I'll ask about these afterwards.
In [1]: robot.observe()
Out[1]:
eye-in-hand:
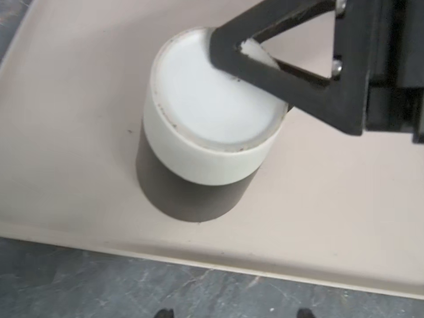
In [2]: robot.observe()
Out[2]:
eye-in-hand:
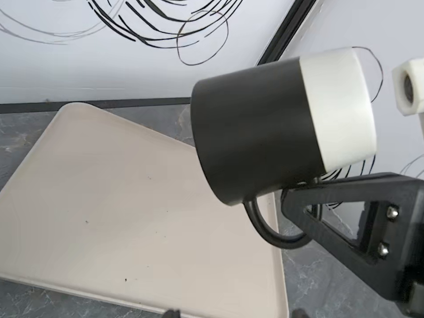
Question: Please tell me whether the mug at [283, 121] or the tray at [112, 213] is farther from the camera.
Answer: tray

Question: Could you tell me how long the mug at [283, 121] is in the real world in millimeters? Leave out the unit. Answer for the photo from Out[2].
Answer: 103

